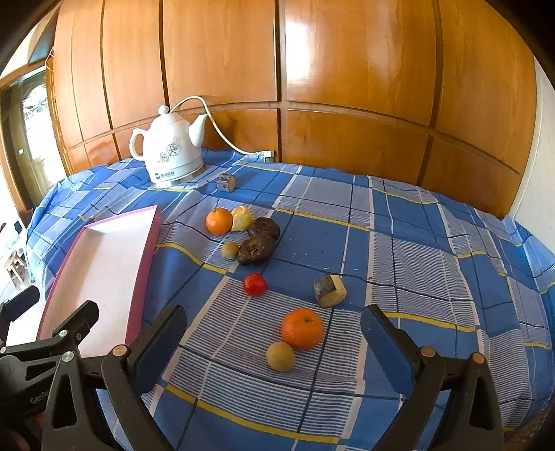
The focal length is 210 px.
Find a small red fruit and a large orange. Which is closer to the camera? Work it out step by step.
Small red fruit: at (255, 285), depth ≈ 22.7 cm
Large orange: at (301, 326), depth ≈ 17.4 cm
Depths: 17.4 < 22.7
Closer to the camera: large orange
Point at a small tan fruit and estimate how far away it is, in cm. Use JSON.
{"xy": [280, 356], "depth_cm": 16.4}
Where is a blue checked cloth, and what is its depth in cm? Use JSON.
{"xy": [399, 252], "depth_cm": 28.4}
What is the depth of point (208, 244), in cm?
30.2
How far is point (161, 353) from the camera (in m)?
0.073
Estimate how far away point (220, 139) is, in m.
0.570
